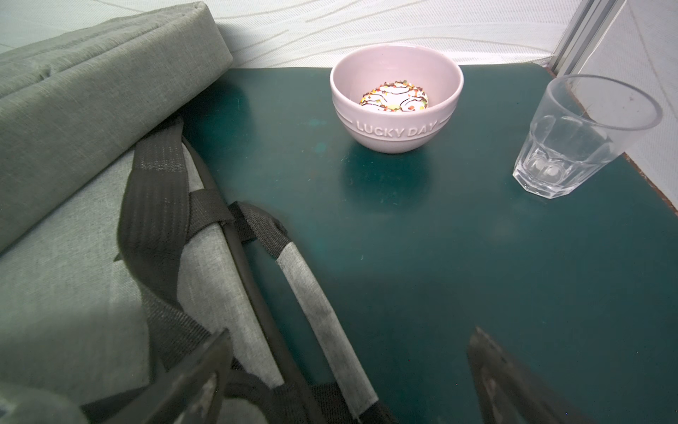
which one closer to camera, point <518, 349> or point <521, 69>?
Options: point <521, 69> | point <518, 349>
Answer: point <518, 349>
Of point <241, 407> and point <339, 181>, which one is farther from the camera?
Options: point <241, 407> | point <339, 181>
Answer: point <339, 181>
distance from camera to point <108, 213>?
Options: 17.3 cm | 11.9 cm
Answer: 17.3 cm
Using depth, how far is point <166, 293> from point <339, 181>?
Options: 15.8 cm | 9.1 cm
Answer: 15.8 cm
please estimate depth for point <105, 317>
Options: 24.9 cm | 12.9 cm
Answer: 12.9 cm
